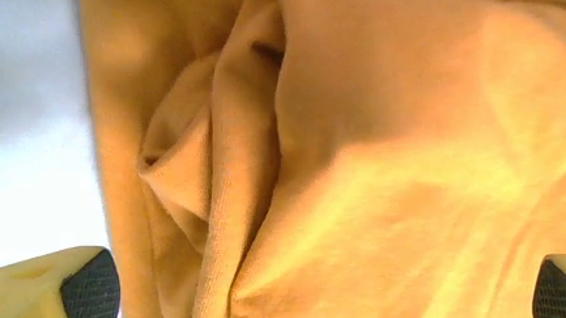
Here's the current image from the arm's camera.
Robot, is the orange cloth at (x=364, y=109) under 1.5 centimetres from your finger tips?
No.
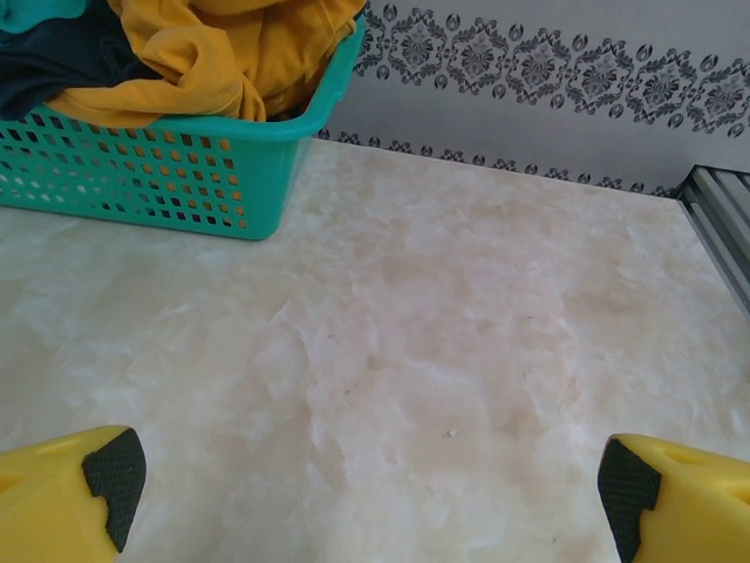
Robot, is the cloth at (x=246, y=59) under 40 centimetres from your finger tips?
Yes.
